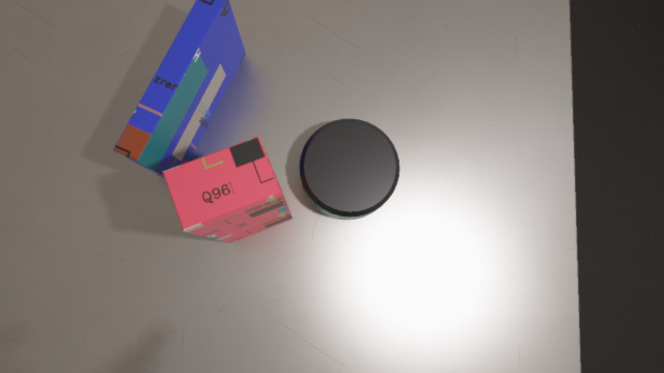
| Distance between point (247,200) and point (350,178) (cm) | 14cm |
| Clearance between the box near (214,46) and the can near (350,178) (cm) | 9cm |
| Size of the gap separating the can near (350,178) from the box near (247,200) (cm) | 2cm |
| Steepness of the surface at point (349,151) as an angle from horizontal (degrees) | 0° |
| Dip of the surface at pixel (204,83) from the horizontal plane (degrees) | 90° |
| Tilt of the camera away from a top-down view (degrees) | 10° |
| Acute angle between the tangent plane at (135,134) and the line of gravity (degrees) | 90° |
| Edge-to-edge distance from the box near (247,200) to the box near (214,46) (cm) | 4cm |
